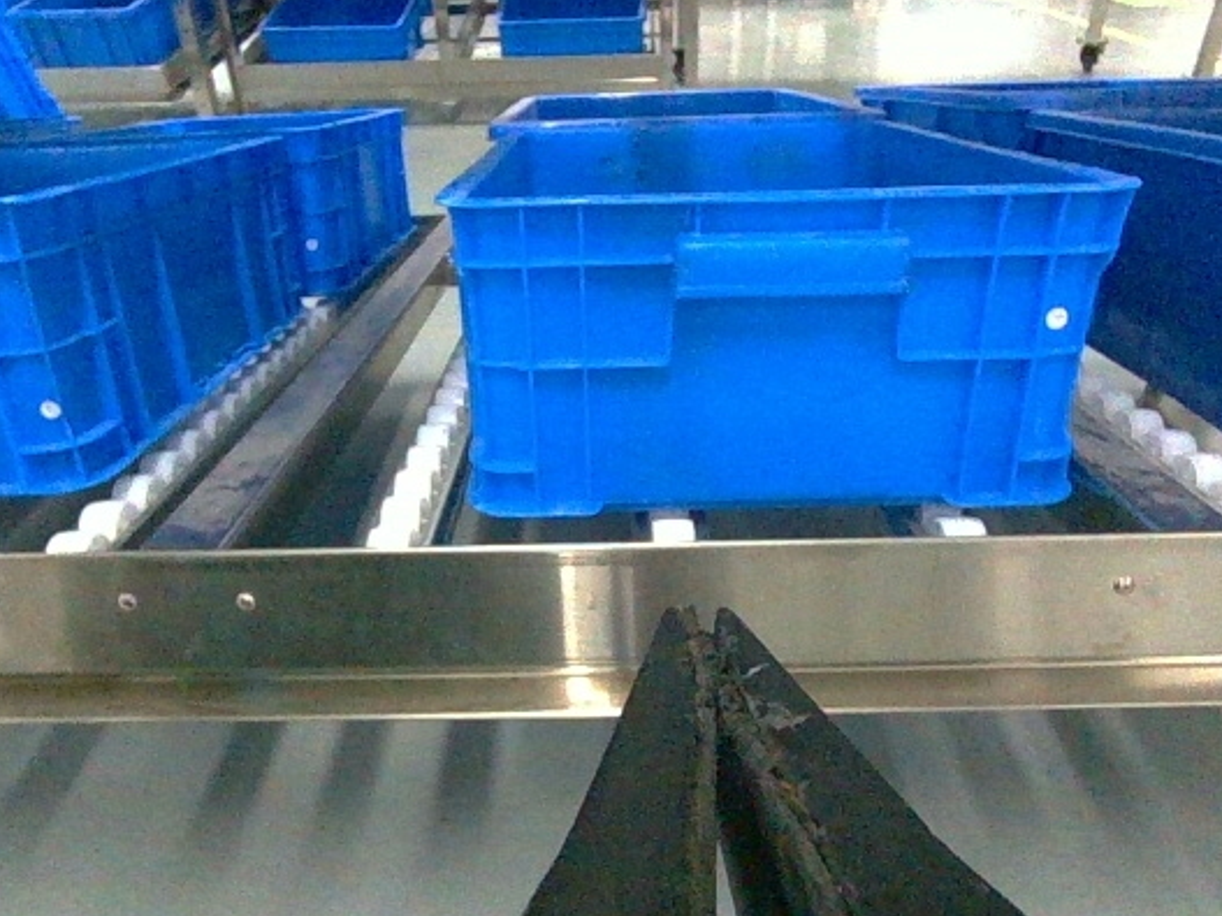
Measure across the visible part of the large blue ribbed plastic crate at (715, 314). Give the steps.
Actual size ≈ 29.4 cm
Edge pixels: (465, 321), (1091, 306)
Apparent size = sqrt((1091 - 465)^2 + (321 - 306)^2) = 626 px
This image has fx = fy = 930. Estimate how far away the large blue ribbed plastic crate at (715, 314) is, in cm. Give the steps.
Distance from the camera = focal length * actual size / apparent size = 930 * 29.4 / 626 = 43.7 cm
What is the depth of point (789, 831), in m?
0.070
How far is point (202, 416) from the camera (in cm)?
65.9
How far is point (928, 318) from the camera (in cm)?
43.1
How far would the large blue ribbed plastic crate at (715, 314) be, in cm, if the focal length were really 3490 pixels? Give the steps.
Distance from the camera = focal length * actual size / apparent size = 3490 * 29.4 / 626 = 163.9 cm
